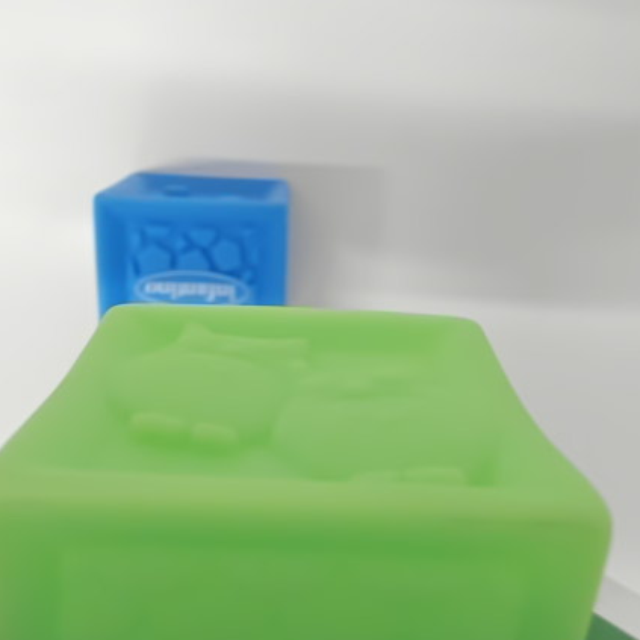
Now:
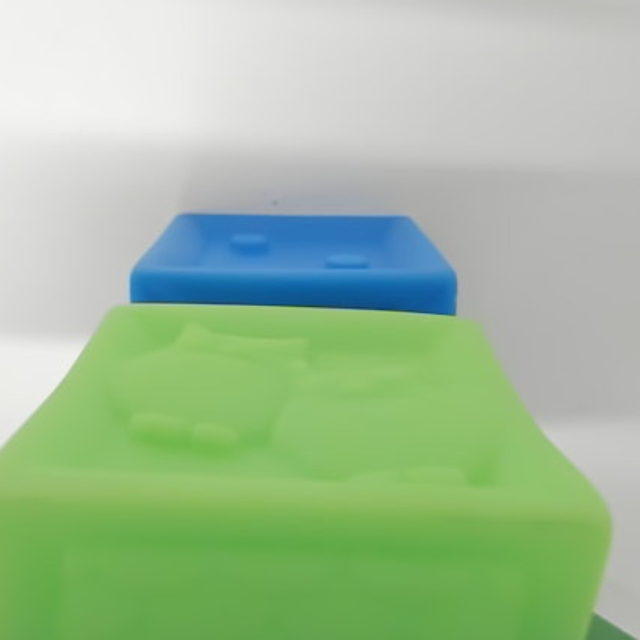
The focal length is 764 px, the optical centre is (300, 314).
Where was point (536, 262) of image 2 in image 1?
[372, 214]
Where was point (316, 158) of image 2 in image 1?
[226, 138]
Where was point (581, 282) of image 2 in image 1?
[403, 228]
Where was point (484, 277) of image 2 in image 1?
[339, 223]
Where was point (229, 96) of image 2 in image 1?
[169, 95]
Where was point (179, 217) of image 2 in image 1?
[134, 175]
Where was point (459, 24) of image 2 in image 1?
[318, 55]
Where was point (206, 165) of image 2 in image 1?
[153, 141]
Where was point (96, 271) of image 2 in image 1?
[78, 210]
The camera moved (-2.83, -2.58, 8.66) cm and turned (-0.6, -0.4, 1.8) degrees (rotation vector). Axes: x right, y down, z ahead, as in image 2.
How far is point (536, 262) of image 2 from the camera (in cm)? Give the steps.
In image 1: (372, 214)
Lens distortion: small
Corrected for the turn = (372, 214) rotated by (0.6, 0.4, -1.8) degrees = (374, 203)
Shift in x = 374 - 536 = -162 px
Pixels from centre = 374 - 300 = 74 px
Depth = (focal length * move right - pixels from centre * move ahead) / shift = (764 * (-2.83) - 74 * 8.66) / (-162) = (-2162.12 - 640.84) / (-162) = -2802.96 / (-162) = 17.3 cm
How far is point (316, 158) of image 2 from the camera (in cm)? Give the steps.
In image 1: (226, 138)
Lens distortion: small
Corrected for the turn = (226, 138) rotated by (0.6, 0.4, -1.8) degrees = (226, 132)
Shift in x = 226 - 316 = -90 px
Pixels from centre = 226 - 300 = -74 px
Depth = (focal length * move right - pixels from centre * move ahead) / shift = (764 * (-2.83) - (-74) * 8.66) / (-90) = (-2162.12 - (-640.84)) / (-90) = -1521.28 / (-90) = 16.9 cm
